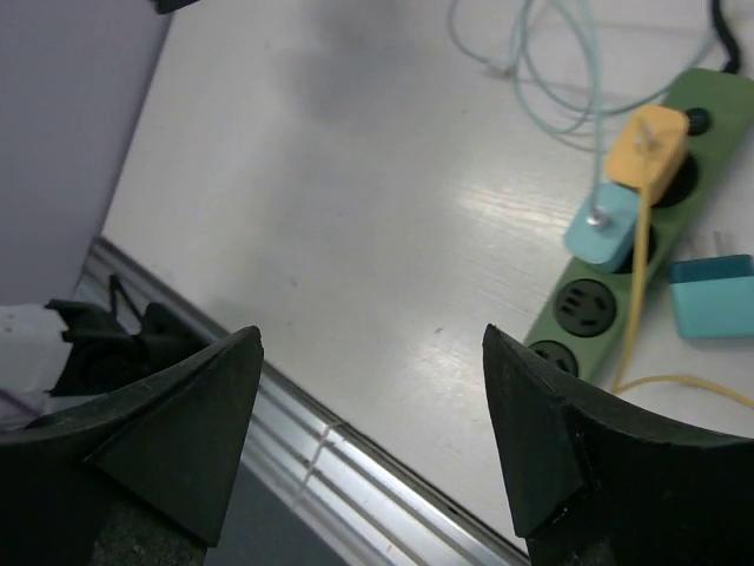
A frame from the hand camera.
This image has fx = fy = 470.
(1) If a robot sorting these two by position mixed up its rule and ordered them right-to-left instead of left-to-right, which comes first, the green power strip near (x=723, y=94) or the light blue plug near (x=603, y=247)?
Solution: the green power strip
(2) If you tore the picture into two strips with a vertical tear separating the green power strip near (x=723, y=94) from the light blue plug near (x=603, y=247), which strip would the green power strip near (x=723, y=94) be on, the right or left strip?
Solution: right
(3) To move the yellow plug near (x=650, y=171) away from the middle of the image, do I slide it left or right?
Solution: right
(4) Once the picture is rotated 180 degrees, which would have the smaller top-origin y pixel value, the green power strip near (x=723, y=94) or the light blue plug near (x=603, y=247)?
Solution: the light blue plug
